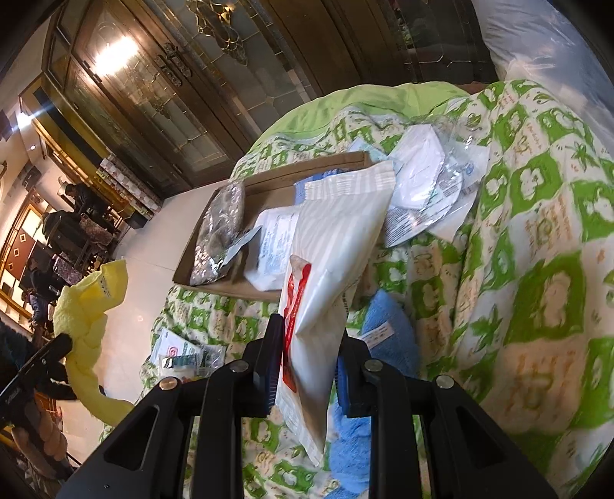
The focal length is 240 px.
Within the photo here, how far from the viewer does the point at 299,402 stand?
0.276ft

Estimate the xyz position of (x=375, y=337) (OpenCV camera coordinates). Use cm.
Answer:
(6.1, 7.0, 19.5)

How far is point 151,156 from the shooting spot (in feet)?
5.622

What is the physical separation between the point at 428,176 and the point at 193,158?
188.2cm

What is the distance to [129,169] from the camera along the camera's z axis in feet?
6.231

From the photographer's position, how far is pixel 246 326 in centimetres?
28.6

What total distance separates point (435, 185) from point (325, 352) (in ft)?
0.684

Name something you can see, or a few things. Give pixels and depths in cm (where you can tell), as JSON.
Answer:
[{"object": "quilt", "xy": [537, 269]}, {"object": "red label", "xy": [297, 303], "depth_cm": 9.0}, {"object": "wrapped white mask", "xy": [418, 173], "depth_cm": 22.6}, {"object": "blue towel", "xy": [388, 330], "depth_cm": 19.4}, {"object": "tray", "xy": [276, 180], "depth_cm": 37.8}]

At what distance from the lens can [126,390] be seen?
1103mm

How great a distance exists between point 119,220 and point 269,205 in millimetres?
3788

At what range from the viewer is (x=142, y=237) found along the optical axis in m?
2.103

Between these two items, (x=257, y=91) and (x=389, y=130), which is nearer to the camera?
(x=389, y=130)

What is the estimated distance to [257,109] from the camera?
1079 mm

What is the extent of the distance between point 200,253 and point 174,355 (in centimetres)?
16.6

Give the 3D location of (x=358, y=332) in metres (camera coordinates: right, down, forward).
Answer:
(0.051, 0.073, 0.221)

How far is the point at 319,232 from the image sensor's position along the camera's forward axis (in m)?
0.095

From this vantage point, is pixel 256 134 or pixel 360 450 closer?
pixel 360 450

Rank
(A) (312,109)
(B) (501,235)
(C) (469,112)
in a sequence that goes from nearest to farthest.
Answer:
(B) (501,235)
(C) (469,112)
(A) (312,109)
